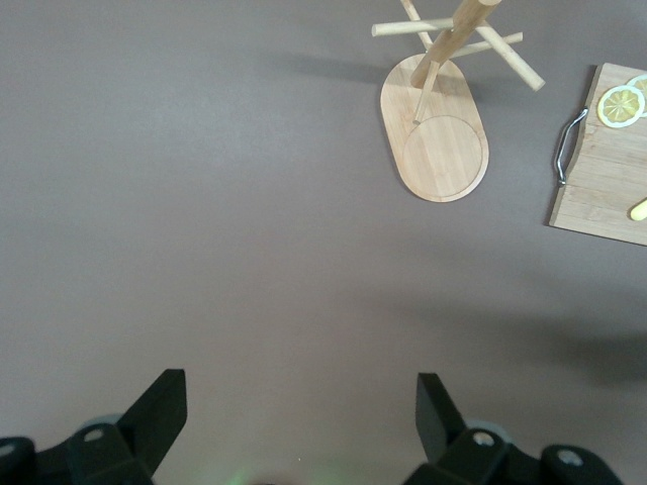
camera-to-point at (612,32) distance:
55.7 centimeters
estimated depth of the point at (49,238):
63.8 centimeters
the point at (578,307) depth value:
62.9 centimeters
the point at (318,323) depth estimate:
64.9 centimeters
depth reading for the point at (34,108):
60.2 centimeters
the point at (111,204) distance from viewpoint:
62.5 centimeters
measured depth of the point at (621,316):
63.0 centimeters
